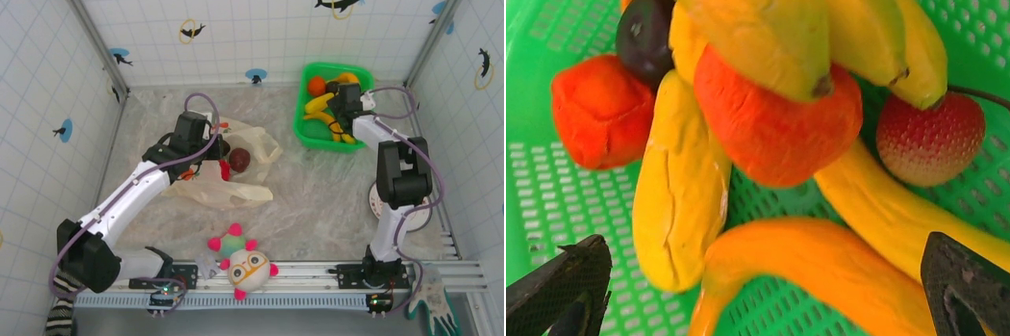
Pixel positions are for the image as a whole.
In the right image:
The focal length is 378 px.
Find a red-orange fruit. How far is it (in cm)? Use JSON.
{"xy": [774, 128], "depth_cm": 11.2}
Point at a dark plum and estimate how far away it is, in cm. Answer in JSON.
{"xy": [644, 35], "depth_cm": 21.0}
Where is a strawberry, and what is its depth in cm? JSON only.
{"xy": [928, 138], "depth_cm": 13.4}
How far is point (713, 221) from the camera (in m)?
0.205
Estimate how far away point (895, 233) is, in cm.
13.5
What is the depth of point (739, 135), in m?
0.115
